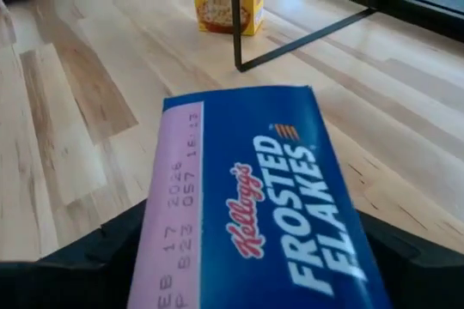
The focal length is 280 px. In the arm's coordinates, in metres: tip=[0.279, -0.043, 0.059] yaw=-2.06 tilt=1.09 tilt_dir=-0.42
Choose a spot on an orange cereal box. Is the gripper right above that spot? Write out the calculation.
Orange cereal box: at (214, 15)
Spot straight below the gripper: (240, 202)
Gap right in the picture: about -0.015 m
Gap up in the picture: about 0.286 m
Picture right, in the arm's axes = (cos(yaw), sin(yaw)) = (cos(-2.06), sin(-2.06)) = (-0.470, -0.883)
Picture up, in the arm's axes = (-sin(yaw), cos(yaw)) = (0.883, -0.470)
Move = gap right * picture right + gap up * picture up = -0.015 * (-0.470, -0.883) + 0.286 * (0.883, -0.470) = (0.260, -0.121) m
Goal = tip + move = (0.279, -0.043) + (0.260, -0.121) = (0.539, -0.164) m
Length of the move = sqrt(0.260^2 + (-0.121)^2) = 0.287 m
Lined up (within 0.02 m)? 0.287 >= 0.02, so no
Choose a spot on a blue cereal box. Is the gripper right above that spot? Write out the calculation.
Blue cereal box: at (254, 244)
Spot straight below the gripper: (240, 202)
Gap right in the picture: about 0.003 m
Gap up in the picture: about -0.038 m
Picture right, in the arm's axes = (cos(yaw), sin(yaw)) = (cos(-2.06), sin(-2.06)) = (-0.470, -0.883)
Picture up, in the arm's axes = (-sin(yaw), cos(yaw)) = (0.883, -0.470)
Move = gap right * picture right + gap up * picture up = 0.003 * (-0.470, -0.883) + (-0.038) * (0.883, -0.470) = (-0.035, 0.015) m
Goal = tip + move = (0.279, -0.043) + (-0.035, 0.015) = (0.244, -0.028) m
Length of the move = sqrt((-0.035)^2 + 0.015^2) = 0.038 m
Lined up (within 0.02 m)? 0.038 >= 0.02, so no
